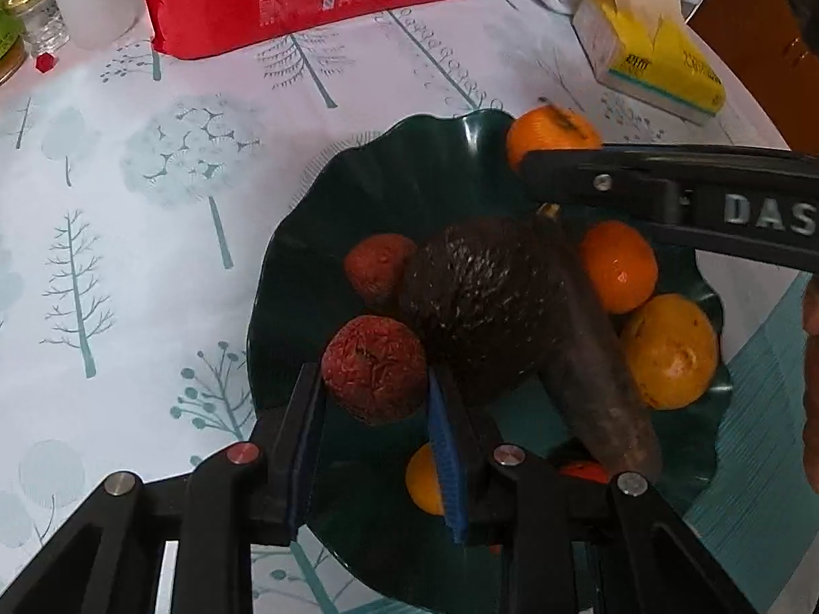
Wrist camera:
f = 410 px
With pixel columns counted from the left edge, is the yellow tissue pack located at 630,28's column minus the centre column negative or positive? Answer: positive
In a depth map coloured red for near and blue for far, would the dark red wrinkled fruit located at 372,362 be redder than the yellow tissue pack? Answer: yes
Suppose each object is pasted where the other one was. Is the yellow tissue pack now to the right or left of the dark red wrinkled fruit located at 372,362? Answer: left
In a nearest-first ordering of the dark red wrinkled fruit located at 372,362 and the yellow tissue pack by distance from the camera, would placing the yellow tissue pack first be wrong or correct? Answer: wrong
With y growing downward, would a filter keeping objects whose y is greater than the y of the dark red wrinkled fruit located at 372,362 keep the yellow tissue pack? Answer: no
